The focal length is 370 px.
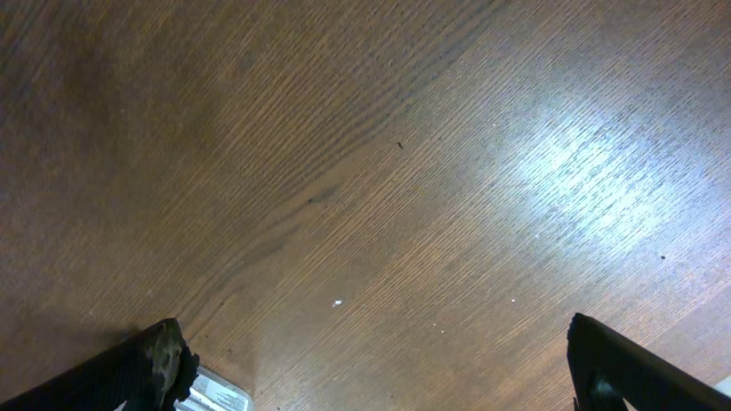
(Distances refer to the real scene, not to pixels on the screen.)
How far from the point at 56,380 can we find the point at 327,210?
0.19 metres

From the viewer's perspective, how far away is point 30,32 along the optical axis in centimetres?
20.1

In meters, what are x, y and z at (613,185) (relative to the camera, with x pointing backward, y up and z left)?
(-0.256, 0.013, -0.175)

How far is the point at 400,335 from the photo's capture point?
288 mm

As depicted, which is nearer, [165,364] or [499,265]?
[165,364]

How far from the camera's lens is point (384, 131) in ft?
0.76

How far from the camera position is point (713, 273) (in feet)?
0.95

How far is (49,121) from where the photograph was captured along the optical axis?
218 mm

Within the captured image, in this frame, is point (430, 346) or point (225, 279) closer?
point (225, 279)

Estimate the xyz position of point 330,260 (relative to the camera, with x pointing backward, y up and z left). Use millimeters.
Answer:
(-261, -40, 22)

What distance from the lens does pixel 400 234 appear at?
25.8 cm

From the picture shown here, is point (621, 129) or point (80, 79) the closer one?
point (80, 79)

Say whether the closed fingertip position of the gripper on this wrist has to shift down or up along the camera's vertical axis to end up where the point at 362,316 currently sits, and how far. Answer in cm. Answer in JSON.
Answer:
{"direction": "down", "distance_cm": 5.0}

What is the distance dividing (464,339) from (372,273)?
0.319 feet

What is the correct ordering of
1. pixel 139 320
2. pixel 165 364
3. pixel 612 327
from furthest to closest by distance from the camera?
pixel 612 327 → pixel 139 320 → pixel 165 364

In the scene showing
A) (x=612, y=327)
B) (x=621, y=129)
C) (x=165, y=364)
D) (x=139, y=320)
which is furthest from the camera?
(x=612, y=327)

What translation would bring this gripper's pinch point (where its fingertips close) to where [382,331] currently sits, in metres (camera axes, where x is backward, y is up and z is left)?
(-0.191, -0.064, -0.016)

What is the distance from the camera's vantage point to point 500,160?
9.61 inches

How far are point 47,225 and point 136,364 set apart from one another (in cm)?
22.9

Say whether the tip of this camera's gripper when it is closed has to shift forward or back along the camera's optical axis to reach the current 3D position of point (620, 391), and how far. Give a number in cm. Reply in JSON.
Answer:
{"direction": "back", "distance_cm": 2.0}

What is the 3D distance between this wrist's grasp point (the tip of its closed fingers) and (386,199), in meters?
0.16

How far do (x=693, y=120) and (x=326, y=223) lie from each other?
0.25 meters

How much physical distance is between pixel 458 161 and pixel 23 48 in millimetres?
260

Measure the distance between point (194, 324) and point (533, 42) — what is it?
0.976ft

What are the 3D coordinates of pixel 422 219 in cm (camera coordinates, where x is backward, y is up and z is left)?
(-25.5, -1.1, -4.1)

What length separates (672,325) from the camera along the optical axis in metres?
0.30

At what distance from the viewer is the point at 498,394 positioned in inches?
12.49
